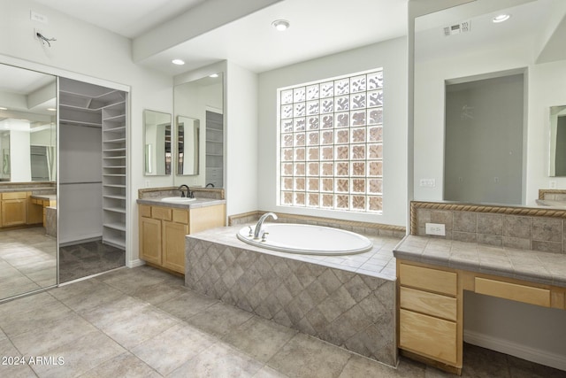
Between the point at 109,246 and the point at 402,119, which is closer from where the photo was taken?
the point at 402,119

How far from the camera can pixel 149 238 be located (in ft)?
11.8

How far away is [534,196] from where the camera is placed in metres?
1.89

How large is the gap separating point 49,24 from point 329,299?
3.67 m

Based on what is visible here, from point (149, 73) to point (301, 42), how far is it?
6.87 feet

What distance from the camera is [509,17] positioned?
1957 millimetres

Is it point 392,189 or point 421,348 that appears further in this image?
point 392,189

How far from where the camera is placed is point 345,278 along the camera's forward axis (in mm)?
1959

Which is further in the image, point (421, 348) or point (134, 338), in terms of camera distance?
point (134, 338)

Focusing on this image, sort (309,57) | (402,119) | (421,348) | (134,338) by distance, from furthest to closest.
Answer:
(309,57)
(402,119)
(134,338)
(421,348)

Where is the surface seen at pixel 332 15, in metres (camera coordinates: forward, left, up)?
(2.43, -0.43, 1.49)

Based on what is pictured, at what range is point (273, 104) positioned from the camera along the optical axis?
12.4ft

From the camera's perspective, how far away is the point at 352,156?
10.6 feet

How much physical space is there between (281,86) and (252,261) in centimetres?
234

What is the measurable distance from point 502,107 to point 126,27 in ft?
12.4

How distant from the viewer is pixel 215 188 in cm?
363

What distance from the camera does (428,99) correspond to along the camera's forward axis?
2.23m

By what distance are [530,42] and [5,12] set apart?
424cm

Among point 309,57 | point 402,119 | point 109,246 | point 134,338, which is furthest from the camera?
point 109,246

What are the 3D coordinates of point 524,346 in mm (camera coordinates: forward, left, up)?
(1895, -1622, -1056)

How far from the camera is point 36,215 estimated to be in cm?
290

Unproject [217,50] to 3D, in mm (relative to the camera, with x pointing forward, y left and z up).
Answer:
(3146, 724, 1547)

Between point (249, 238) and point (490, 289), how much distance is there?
74.1 inches
